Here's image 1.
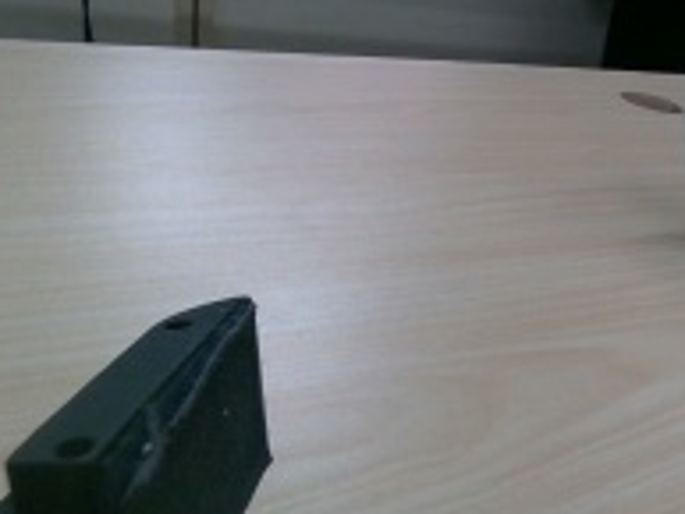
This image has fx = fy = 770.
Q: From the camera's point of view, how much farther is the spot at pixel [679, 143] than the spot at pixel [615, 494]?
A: Relative to the spot at pixel [615, 494], the spot at pixel [679, 143] is further back by 276 millimeters.
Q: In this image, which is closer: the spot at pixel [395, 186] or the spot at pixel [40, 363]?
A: When the spot at pixel [395, 186] and the spot at pixel [40, 363] are compared by distance to the camera, the closer is the spot at pixel [40, 363].
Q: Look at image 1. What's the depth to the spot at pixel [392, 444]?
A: The picture puts the spot at pixel [392, 444] at a depth of 197 millimeters.
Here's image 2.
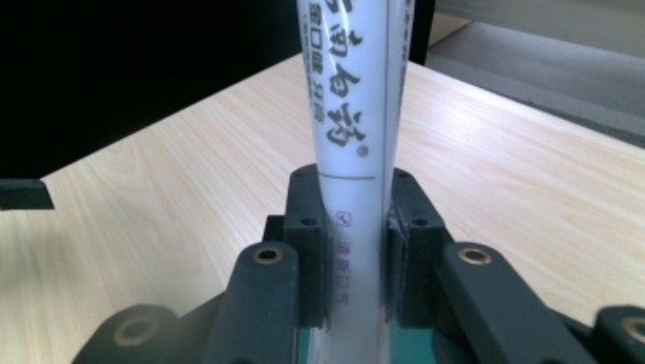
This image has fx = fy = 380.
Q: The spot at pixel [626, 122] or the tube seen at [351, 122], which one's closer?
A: Out of the tube seen at [351, 122] and the spot at pixel [626, 122], closest to the camera is the tube seen at [351, 122].
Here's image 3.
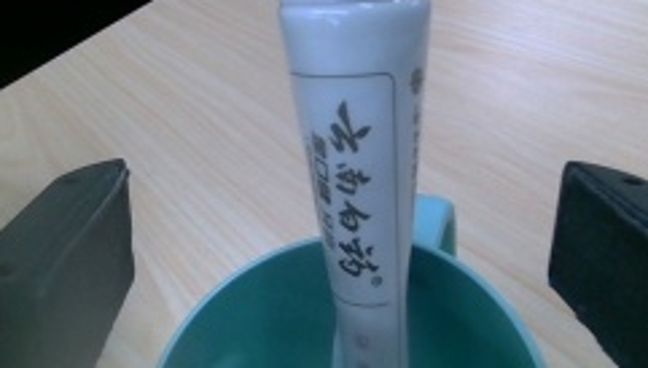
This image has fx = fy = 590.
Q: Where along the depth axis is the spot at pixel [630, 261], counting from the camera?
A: The distance from the camera to the spot at pixel [630, 261] is 81 millimeters.
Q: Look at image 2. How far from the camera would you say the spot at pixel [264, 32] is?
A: In camera coordinates, the spot at pixel [264, 32] has a depth of 805 millimeters.
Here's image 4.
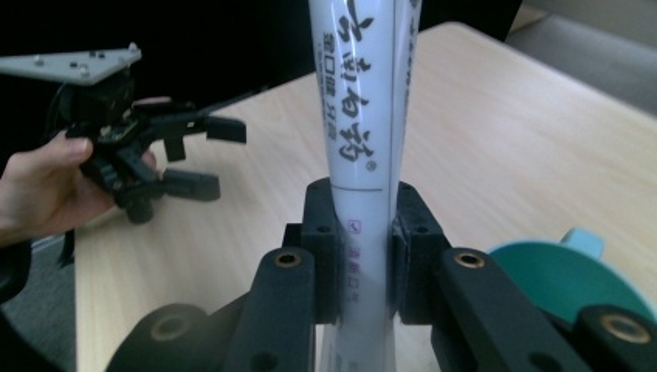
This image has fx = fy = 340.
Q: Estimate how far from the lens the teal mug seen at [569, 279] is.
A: From the lens, the teal mug seen at [569, 279] is about 185 millimeters away.
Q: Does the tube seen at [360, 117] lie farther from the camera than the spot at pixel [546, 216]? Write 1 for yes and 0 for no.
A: 0
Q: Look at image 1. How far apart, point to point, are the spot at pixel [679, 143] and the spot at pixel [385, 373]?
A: In the real scene, the spot at pixel [679, 143] and the spot at pixel [385, 373] are separated by 329 millimeters, point to point.
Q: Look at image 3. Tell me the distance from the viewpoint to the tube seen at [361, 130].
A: The tube seen at [361, 130] lies at roughly 100 millimeters from the camera.
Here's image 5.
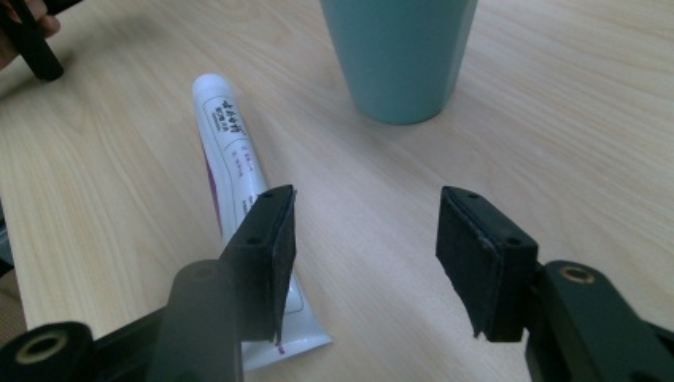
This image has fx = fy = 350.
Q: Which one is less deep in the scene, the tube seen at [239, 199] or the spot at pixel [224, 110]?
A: Looking at the tube seen at [239, 199] and the spot at pixel [224, 110], what sits nearer the lens is the tube seen at [239, 199].
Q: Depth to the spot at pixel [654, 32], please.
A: From the lens, the spot at pixel [654, 32] is about 222 millimeters away.
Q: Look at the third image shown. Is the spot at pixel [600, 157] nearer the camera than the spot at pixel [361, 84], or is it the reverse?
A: For the spot at pixel [600, 157] versus the spot at pixel [361, 84], closer to the camera is the spot at pixel [361, 84].
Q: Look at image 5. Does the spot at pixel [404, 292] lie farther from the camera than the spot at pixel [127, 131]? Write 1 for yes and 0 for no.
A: 0
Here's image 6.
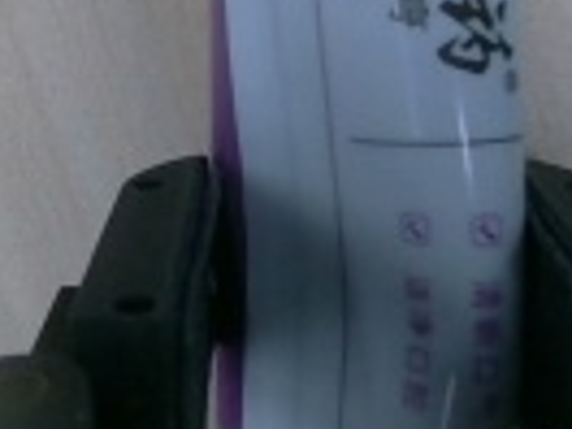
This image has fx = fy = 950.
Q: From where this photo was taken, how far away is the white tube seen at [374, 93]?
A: The range from the camera to the white tube seen at [374, 93] is 87 millimeters.
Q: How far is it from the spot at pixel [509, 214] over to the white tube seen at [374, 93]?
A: The segment joining the spot at pixel [509, 214] and the white tube seen at [374, 93] has a length of 16 millimeters.
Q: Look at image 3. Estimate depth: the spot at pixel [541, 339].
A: The camera's distance to the spot at pixel [541, 339] comes out to 226 millimeters.
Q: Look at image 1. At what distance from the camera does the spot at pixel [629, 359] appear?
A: From the lens, the spot at pixel [629, 359] is about 240 millimeters away.
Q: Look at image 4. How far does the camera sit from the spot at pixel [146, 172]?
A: Relative to the camera, the spot at pixel [146, 172] sits at a depth of 249 millimeters.
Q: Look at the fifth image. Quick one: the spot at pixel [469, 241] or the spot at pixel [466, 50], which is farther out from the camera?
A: Between the spot at pixel [466, 50] and the spot at pixel [469, 241], the greater distance from the camera belongs to the spot at pixel [466, 50].
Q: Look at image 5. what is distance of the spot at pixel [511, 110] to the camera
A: Relative to the camera, the spot at pixel [511, 110] sits at a depth of 211 millimeters.
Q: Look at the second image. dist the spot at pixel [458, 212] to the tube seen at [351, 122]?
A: The spot at pixel [458, 212] and the tube seen at [351, 122] are 252 millimeters apart.
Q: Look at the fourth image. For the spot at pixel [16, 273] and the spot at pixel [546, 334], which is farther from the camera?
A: Of the spot at pixel [16, 273] and the spot at pixel [546, 334], the camera is farther from the spot at pixel [16, 273].
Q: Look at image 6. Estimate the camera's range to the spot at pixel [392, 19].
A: The range from the camera to the spot at pixel [392, 19] is 85 millimeters.
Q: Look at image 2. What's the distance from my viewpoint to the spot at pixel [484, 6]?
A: The distance from the camera to the spot at pixel [484, 6] is 1427 millimeters.
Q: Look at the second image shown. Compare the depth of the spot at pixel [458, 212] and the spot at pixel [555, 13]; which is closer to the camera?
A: The nearer to the camera, of the spot at pixel [458, 212] and the spot at pixel [555, 13], is the spot at pixel [458, 212].
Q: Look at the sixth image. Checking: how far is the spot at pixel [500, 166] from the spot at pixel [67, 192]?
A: In the real scene, the spot at pixel [500, 166] and the spot at pixel [67, 192] are separated by 59 millimeters, point to point.
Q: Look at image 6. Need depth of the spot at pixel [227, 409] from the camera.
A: The camera sees the spot at pixel [227, 409] at a depth of 92 millimeters.
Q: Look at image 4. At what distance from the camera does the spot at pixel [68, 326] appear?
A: The camera's distance to the spot at pixel [68, 326] comes out to 1059 millimeters.
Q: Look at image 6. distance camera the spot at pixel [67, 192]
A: The camera is separated from the spot at pixel [67, 192] by 121 millimeters.
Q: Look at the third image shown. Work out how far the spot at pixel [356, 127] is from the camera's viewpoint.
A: The range from the camera to the spot at pixel [356, 127] is 100 millimeters.
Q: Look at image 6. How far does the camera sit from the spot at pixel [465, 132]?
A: The camera sees the spot at pixel [465, 132] at a depth of 86 millimeters.
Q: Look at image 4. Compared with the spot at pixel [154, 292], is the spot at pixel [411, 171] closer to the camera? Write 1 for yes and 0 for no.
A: 0
